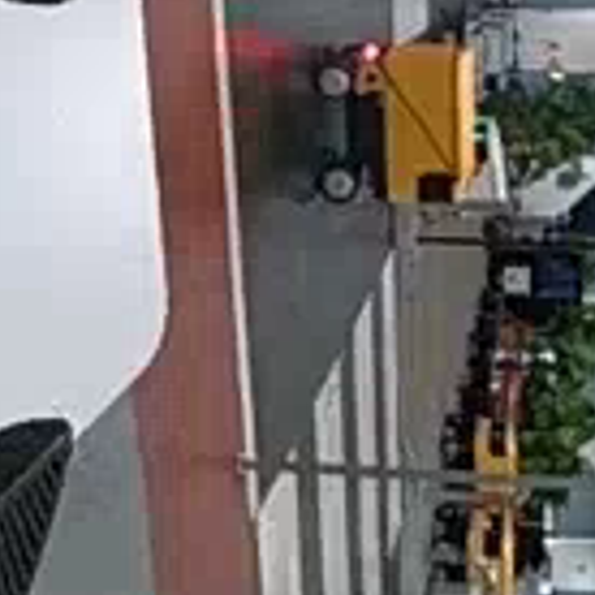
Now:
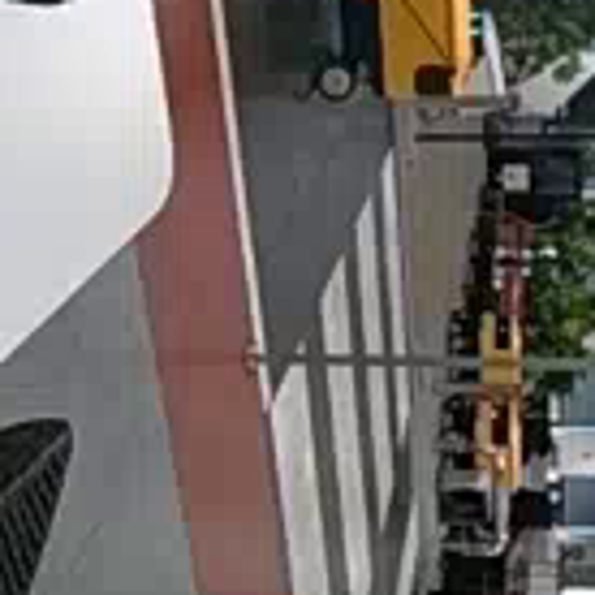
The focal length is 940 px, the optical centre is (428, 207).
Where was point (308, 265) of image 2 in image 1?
[303, 367]
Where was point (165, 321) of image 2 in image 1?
[155, 423]
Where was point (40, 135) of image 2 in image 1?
[32, 300]
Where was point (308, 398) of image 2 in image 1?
[297, 503]
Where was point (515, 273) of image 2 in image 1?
[512, 377]
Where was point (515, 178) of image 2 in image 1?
[516, 281]
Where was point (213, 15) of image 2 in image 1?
[221, 117]
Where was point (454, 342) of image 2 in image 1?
[449, 447]
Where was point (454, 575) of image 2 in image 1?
out of view
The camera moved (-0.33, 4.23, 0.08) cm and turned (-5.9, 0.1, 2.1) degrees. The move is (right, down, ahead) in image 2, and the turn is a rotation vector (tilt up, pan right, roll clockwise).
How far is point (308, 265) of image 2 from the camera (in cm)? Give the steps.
Same point in image 1: (303, 367)
Lens distortion: small
Corrected for the turn = (303, 367) rotated by (5.9, -0.1, -2.1) degrees = (307, 273)
Shift in y = 273 − 265 = 8 px, too small to triangulate
Depth by eye ≈ 445.2 cm
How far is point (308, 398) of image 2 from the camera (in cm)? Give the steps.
Same point in image 1: (297, 503)
Lens distortion: small
Corrected for the turn = (297, 503) rotated by (5.9, -0.1, -2.1) degrees = (308, 404)
Shift in y = 404 − 398 = 6 px, too small to triangulate
Depth by eye ≈ 426.8 cm
